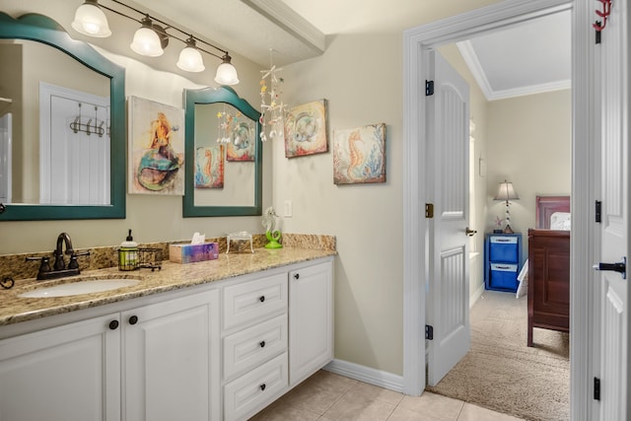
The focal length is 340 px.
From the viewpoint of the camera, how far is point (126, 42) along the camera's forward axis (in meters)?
1.80

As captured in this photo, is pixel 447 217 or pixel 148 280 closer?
pixel 148 280

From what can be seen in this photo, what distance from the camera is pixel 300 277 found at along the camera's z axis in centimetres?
206

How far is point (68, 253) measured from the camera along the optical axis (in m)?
1.52

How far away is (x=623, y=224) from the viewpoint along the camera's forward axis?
3.33 ft

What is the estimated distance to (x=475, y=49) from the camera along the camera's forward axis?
3707 millimetres

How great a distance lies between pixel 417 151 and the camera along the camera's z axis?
209 cm

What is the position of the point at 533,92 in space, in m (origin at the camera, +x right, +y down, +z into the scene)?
(3.17, -1.72, 5.00)

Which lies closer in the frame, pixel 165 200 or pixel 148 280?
pixel 148 280

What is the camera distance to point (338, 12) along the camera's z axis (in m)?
2.24

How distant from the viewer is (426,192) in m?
2.19

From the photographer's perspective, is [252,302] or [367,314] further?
[367,314]

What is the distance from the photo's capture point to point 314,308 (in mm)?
2193

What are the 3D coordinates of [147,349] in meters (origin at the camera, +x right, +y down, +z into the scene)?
(-0.62, 0.51, 1.28)

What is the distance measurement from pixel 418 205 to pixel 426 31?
1042mm

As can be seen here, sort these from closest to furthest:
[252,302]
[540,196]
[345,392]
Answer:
[252,302] → [345,392] → [540,196]

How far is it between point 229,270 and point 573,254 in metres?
1.63

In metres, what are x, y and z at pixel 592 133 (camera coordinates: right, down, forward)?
(1.25, -0.35, 1.56)

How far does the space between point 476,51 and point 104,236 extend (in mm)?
3939

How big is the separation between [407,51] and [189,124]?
141cm

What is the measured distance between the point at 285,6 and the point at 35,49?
130cm

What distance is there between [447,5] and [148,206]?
2.06 metres

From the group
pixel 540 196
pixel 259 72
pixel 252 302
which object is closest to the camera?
pixel 252 302
